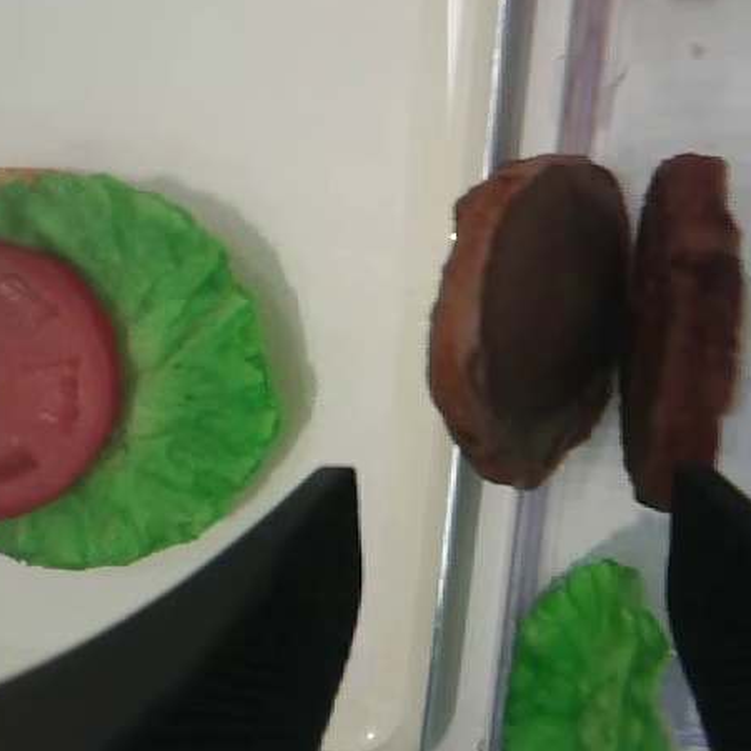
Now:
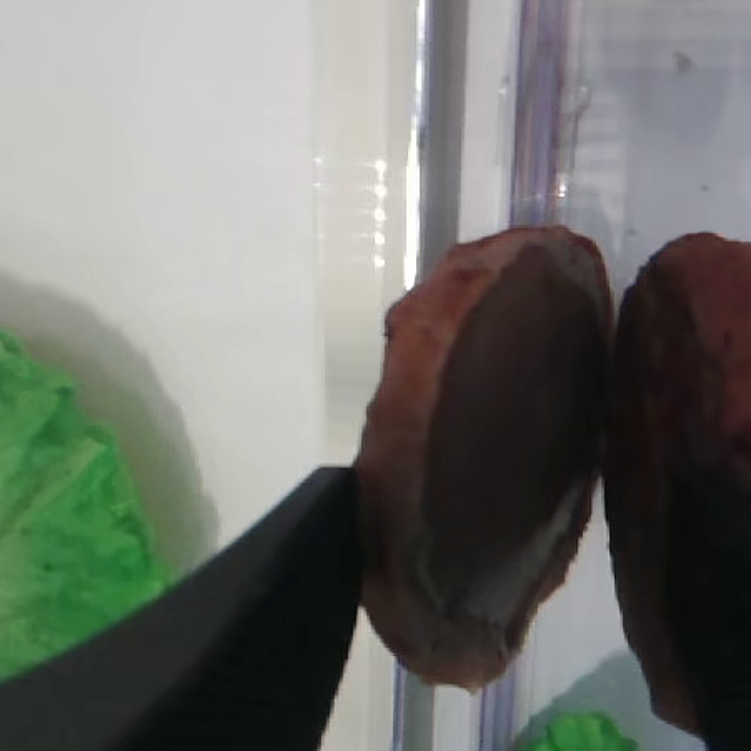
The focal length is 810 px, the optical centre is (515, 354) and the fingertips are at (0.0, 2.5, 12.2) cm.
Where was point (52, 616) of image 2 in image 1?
[187, 439]
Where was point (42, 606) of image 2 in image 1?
[181, 429]
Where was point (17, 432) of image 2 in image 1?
[181, 287]
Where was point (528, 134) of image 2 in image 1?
[576, 96]
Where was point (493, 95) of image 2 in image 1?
[551, 66]
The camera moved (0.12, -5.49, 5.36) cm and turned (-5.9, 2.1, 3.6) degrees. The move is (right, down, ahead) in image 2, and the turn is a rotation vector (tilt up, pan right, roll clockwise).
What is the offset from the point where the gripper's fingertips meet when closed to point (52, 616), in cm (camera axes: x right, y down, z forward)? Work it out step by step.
Same point in image 1: (187, 439)
Lens distortion: small
With the camera's turn undone = (187, 439) rotated by (5.9, -2.1, -3.6) degrees = (158, 377)
Parallax in y = 377 - 616 = -239 px
Pixels from centre = 377 - 354 = 23 px
Depth = (focal length * move down - pixels from centre * move ahead) / parallax = (810 * (-5.49) - 23 * 5.36) / (-239) = (-4446.9 - 123.28) / (-239) = -4570.18 / (-239) = 19.1 cm
Right of the camera = (x - centre x) * depth / focal length = (52 - 515) * 19.1 / 810 = -10.9 cm
Down from the camera = (y - centre y) * depth / focal length = (616 - 354) * 19.1 / 810 = 6.2 cm
From the fingertips = (right, down, depth) - fingertips = (-10.9, 6.2, 19.1) - (0.0, 2.5, 12.2) = (-10.9, 3.7, 6.9) cm
Between the fingers? no
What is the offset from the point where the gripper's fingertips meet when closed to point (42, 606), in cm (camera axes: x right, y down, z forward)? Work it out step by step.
Same point in image 1: (181, 429)
Lens distortion: small
With the camera's turn undone = (181, 429) rotated by (5.9, -2.1, -3.6) degrees = (151, 368)
Parallax in y = 368 - 606 = -238 px
Pixels from centre = 368 - 354 = 14 px
Depth = (focal length * move down - pixels from centre * move ahead) / parallax = (810 * (-5.49) - 14 * 5.36) / (-238) = (-4446.9 - 75.04) / (-238) = -4521.94 / (-238) = 19.0 cm
Right of the camera = (x - centre x) * depth / focal length = (42 - 515) * 19.0 / 810 = -11.1 cm
Down from the camera = (y - centre y) * depth / focal length = (606 - 354) * 19.0 / 810 = 5.9 cm
From the fingertips = (right, down, depth) - fingertips = (-11.1, 5.9, 19.0) - (0.0, 2.5, 12.2) = (-11.1, 3.4, 6.8) cm
Between the fingers? no
